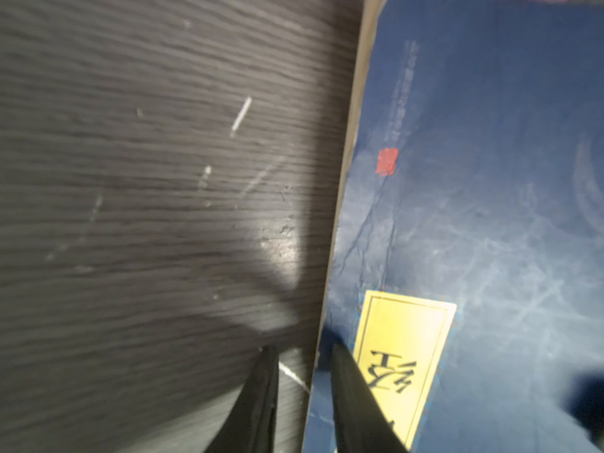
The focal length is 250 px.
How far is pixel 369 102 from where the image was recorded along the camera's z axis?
0.219ft

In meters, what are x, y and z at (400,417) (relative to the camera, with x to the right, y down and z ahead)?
(0.040, 0.072, 0.105)

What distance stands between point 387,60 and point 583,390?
0.140m

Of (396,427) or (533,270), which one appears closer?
(533,270)

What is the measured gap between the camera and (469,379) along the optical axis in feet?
0.326

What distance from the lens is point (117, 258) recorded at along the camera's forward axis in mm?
64

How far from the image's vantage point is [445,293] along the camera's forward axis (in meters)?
0.088

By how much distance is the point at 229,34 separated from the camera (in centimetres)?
5.9

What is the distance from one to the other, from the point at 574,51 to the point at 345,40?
0.057 meters

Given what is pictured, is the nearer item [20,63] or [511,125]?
[20,63]

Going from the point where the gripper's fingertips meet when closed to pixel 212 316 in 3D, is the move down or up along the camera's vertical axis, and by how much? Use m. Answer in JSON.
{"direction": "up", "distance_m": 0.021}

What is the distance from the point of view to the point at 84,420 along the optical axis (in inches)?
2.89

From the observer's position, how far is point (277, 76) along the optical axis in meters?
0.066

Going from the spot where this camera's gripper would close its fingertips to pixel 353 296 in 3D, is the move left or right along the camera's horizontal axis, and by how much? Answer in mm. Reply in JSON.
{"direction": "right", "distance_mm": 18}

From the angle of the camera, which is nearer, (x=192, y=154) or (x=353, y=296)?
(x=192, y=154)

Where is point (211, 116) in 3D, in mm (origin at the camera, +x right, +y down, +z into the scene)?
(-23, -26, 63)

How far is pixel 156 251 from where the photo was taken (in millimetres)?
67

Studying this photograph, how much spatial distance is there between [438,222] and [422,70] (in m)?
0.041

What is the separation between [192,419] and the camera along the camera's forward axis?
9.0 centimetres

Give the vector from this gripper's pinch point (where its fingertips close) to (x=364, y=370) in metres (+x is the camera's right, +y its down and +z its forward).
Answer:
(0.024, 0.002, 0.001)

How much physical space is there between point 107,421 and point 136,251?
51 mm

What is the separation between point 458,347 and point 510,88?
0.081 meters

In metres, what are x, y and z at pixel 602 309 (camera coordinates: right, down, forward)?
(0.106, 0.027, 0.090)

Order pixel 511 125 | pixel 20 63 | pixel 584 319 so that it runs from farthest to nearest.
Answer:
pixel 584 319 > pixel 511 125 > pixel 20 63

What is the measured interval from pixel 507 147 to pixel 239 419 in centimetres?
9.7

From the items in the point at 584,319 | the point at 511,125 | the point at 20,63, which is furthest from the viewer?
the point at 584,319

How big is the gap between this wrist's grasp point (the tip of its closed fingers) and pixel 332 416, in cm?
3.2
